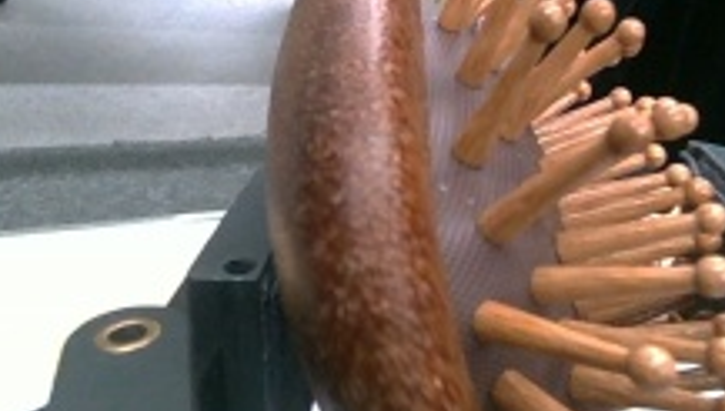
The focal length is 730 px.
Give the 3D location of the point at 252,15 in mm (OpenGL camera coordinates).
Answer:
(-288, 508, -1937)

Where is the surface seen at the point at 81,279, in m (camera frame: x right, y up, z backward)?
(-0.122, -0.032, -0.335)

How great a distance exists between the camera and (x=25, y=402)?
0.878ft

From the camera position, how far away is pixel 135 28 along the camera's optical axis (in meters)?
1.73

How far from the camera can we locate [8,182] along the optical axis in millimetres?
1243

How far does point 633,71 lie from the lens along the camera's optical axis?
139.9 cm

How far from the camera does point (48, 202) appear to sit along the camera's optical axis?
123.2 centimetres

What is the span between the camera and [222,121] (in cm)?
153.7

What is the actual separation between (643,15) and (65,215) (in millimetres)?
1066

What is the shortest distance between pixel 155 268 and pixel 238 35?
1.57m

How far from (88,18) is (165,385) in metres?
1.80

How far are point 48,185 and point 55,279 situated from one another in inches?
39.83

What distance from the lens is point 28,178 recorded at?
1.26 metres

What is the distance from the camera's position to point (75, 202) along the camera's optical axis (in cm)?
124.7

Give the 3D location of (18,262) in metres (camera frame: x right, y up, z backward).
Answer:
(-0.149, -0.024, -0.333)

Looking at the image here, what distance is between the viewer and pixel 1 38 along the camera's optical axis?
5.083 ft
